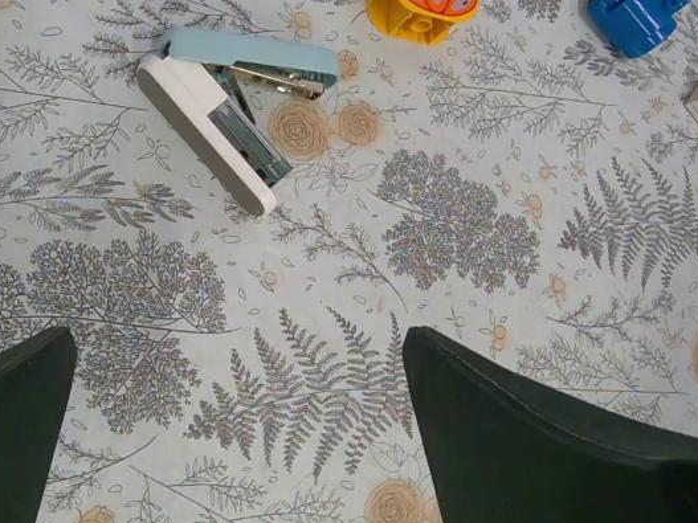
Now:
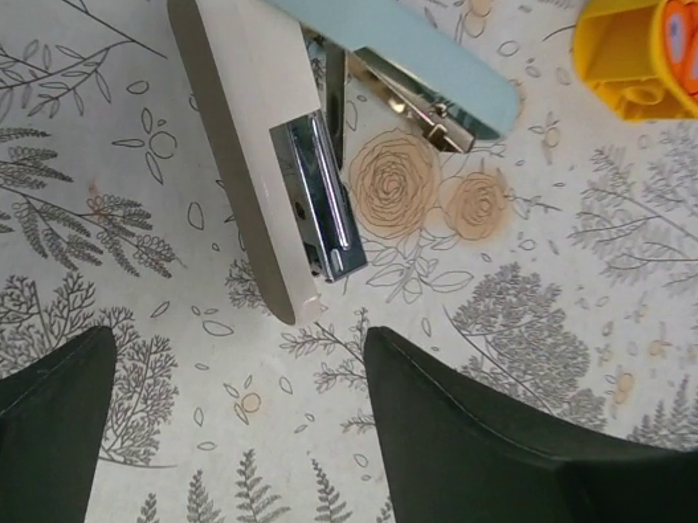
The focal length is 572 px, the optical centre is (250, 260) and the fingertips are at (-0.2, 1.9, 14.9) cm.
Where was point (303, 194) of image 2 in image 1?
[240, 143]
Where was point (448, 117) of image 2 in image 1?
[302, 78]
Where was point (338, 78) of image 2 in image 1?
[236, 84]
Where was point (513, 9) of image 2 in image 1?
[323, 16]
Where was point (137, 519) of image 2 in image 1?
[230, 367]
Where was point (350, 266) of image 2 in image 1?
[283, 171]
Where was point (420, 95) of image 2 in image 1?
[282, 74]
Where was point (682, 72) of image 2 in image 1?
[427, 3]
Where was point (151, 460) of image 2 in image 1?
[224, 327]
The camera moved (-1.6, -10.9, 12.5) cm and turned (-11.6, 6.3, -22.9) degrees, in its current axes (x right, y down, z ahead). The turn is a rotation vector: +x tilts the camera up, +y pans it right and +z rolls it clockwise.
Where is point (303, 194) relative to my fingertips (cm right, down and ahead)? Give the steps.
Same point in image 1: (240, 143)
Lens distortion: small
Corrected for the turn = (240, 143) rotated by (11.6, -6.3, 22.9) degrees = (249, 11)
Shift in y = 11 - 194 = -183 px
Pixels from centre = 11 - 260 = -249 px
Depth = (focal length * move down - pixels from centre * move ahead) / shift = (572 * (-10.9) - (-249) * 12.5) / (-183) = (-6234.8 - (-3112.5)) / (-183) = -3122.3 / (-183) = 17.1 cm
Right of the camera = (x - centre x) * depth / focal length = (303 - 250) * 17.1 / 572 = 1.6 cm
Down from the camera = (y - centre y) * depth / focal length = (194 - 260) * 17.1 / 572 = -2.0 cm
From the fingertips = (right, down, depth) - fingertips = (1.6, -2.0, 17.1) - (-0.2, 1.9, 14.9) = (1.8, -3.9, 2.2) cm
Between the fingers? no
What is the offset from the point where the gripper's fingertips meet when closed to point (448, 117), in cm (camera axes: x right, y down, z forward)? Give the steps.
Same point in image 1: (302, 78)
Lens distortion: small
Corrected for the turn = (302, 78) rotated by (11.6, -6.3, 22.9) degrees = (338, -28)
Shift in y = -28 - 117 = -145 px
Pixels from centre = -28 - 260 = -288 px
Depth = (focal length * move down - pixels from centre * move ahead) / shift = (572 * (-10.9) - (-288) * 12.5) / (-145) = (-6234.8 - (-3600)) / (-145) = -2634.8 / (-145) = 18.2 cm
Right of the camera = (x - centre x) * depth / focal length = (448 - 250) * 18.2 / 572 = 6.3 cm
Down from the camera = (y - centre y) * depth / focal length = (117 - 260) * 18.2 / 572 = -4.5 cm
From the fingertips = (right, down, depth) - fingertips = (6.3, -4.5, 18.2) - (-0.2, 1.9, 14.9) = (6.5, -6.4, 3.3) cm
Between the fingers? no
